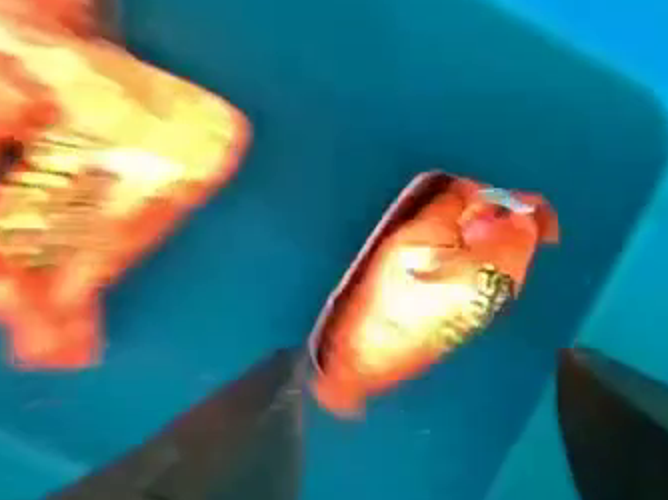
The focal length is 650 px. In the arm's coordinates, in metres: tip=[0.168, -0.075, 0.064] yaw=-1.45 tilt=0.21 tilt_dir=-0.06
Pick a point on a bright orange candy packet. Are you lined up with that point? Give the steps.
Bright orange candy packet: pixel (435, 279)
Spot straight below the gripper: (414, 303)
Gap right in the picture ≈ 0.005 m
Gap up in the picture ≈ 0.006 m
Picture right, in the arm's axes = (cos(yaw), sin(yaw)) = (cos(-1.45), sin(-1.45)) = (0.121, -0.993)
Picture up, in the arm's axes = (-sin(yaw), cos(yaw)) = (0.993, 0.121)
Move = gap right * picture right + gap up * picture up = 0.005 * (0.121, -0.993) + 0.006 * (0.993, 0.121) = (0.007, -0.004) m
New position = tip + move = (0.168, -0.075) + (0.007, -0.004) = (0.175, -0.079) m
Distance to move = sqrt(0.007^2 + (-0.004)^2) = 0.008 m
Lined up (within 0.02 m)? 0.008 < 0.02, so yes
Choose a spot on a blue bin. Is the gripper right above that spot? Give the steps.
Blue bin: pixel (551, 47)
Spot straight below the gripper: (414, 303)
Gap right in the picture ≈ 0.038 m
Gap up in the picture ≈ 0.066 m
Picture right, in the arm's axes = (cos(yaw), sin(yaw)) = (cos(-1.45), sin(-1.45)) = (0.121, -0.993)
Picture up, in the arm's axes = (-sin(yaw), cos(yaw)) = (0.993, 0.121)
Move = gap right * picture right + gap up * picture up = 0.038 * (0.121, -0.993) + 0.066 * (0.993, 0.121) = (0.070, -0.030) m
New position = tip + move = (0.168, -0.075) + (0.070, -0.030) = (0.238, -0.105) m
Distance to move = sqrt(0.070^2 + (-0.030)^2) = 0.076 m
Lined up (within 0.02 m)? 0.076 >= 0.02, so no
